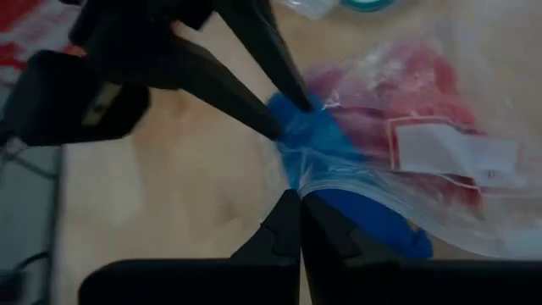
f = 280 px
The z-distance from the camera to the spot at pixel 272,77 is 4.3 inches.
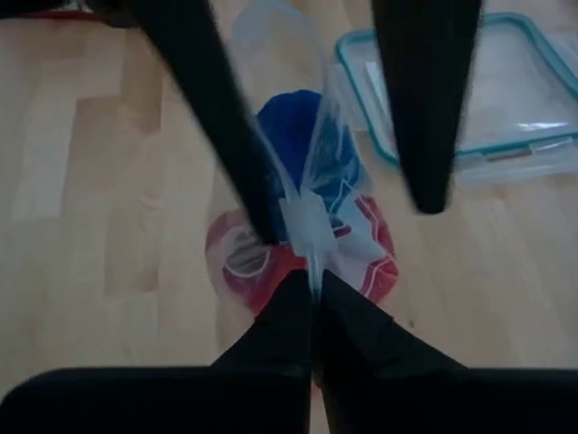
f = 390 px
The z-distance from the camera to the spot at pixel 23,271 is 11.9 inches.
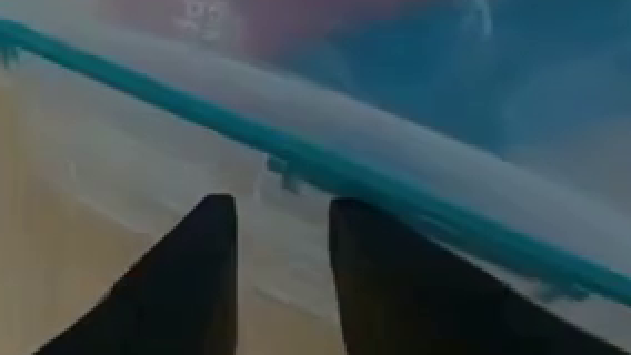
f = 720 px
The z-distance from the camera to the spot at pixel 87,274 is 7.0 inches.
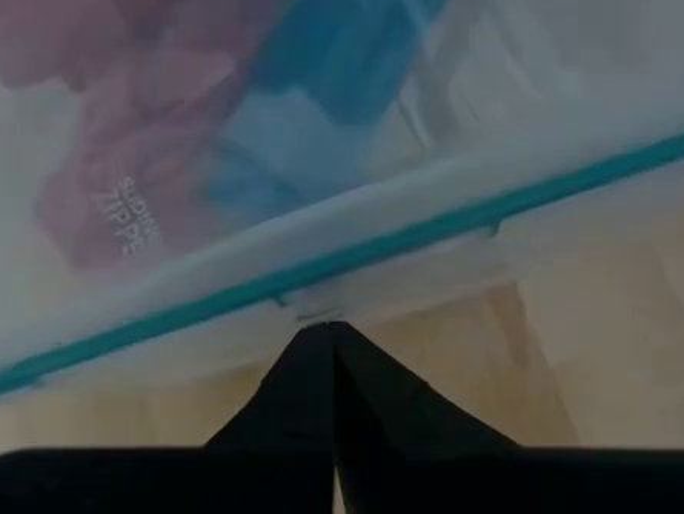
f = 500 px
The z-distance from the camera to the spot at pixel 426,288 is 6.7 inches.
